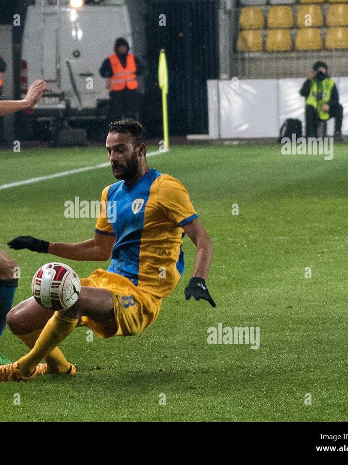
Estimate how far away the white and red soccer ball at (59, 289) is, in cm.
567.2
